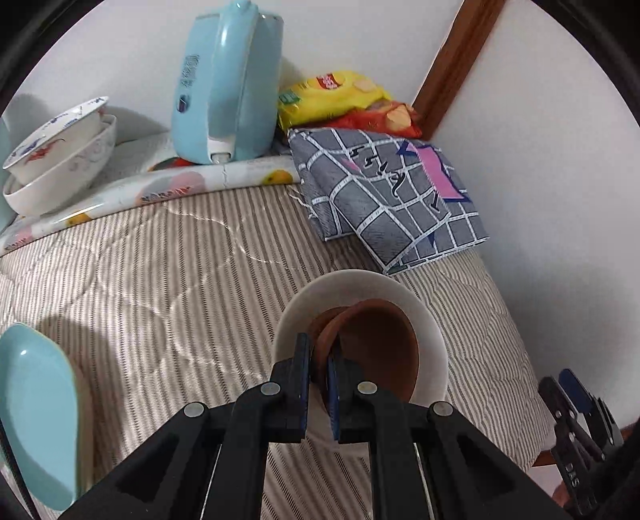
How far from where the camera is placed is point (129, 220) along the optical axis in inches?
7.91

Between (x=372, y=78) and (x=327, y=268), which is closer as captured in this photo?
(x=327, y=268)

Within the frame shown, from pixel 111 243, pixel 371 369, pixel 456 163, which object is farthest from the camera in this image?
pixel 456 163

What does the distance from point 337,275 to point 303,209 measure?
136 millimetres

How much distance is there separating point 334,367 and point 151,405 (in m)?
0.147

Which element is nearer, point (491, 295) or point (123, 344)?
point (123, 344)

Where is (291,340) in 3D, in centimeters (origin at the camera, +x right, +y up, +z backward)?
(-1.4, -3.6, -13.9)

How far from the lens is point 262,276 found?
21.4 centimetres

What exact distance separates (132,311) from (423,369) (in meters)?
0.234

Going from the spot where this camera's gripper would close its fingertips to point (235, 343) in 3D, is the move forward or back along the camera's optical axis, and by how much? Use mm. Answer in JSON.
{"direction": "forward", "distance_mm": 47}

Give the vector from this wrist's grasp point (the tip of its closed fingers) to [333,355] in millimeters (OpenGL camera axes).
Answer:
(8, 2, 30)

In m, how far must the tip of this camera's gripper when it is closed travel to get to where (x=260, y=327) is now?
0.074

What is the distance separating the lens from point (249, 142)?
25.4 cm

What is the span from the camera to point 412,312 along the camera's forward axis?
0.559 ft

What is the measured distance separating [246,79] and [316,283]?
0.224 metres

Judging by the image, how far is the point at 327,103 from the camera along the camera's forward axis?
0.287 meters

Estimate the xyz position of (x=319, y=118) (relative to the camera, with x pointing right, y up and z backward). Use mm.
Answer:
(5, 230, -301)

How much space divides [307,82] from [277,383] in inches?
15.96

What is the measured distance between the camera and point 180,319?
17.4 cm

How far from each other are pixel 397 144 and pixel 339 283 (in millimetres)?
223

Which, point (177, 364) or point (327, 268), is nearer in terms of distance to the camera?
point (177, 364)

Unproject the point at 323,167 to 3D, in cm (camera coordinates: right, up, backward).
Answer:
(0.8, 10.8, -22.3)

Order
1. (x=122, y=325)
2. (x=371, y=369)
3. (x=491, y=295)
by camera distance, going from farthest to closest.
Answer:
(x=491, y=295), (x=122, y=325), (x=371, y=369)

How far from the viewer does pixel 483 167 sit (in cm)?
37.3

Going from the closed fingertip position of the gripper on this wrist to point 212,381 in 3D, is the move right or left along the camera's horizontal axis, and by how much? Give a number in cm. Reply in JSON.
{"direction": "left", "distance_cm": 7.6}

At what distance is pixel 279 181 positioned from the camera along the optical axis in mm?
267

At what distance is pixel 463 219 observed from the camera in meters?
0.303
